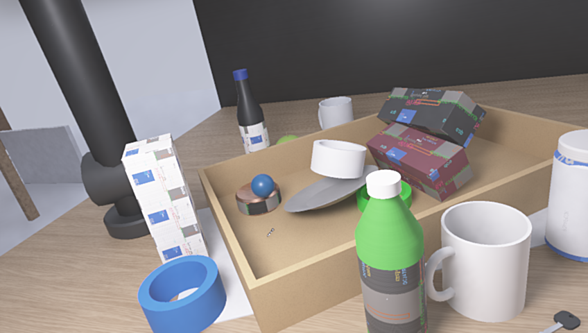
[request] Depth check: which is nearer the camera, the bottle at (391, 259) or the spot at pixel (182, 155)?
[reply] the bottle at (391, 259)
[request] How much distance separates the camera from the plate at (327, 191)? Report lengths in cm.
[reply] approx. 69.7 centimetres
[request] Find the depth of the box at (164, 197). Report lengths in cm.
[reply] approx. 52.5 centimetres
[request] Say the depth of the spot at pixel (128, 211). Report lengths in cm.
[reply] approx. 70.9 centimetres
[request] What's the distance to the spot at pixel (229, 304) from the camera position? Report lengths in cm.
[reply] approx. 50.1 centimetres
[request] Estimate the camera's range to the spot at pixel (215, 317). Report lengths in cm.
[reply] approx. 47.8 centimetres
[request] Depth of the spot at pixel (237, 248) from the viewer? Report lengths in cm.
[reply] approx. 48.5 centimetres
[request] If I drew a straight line from the plate at (327, 191) to the bottle at (391, 259), how long would it be? Report lengths in cm.
[reply] approx. 36.3 centimetres
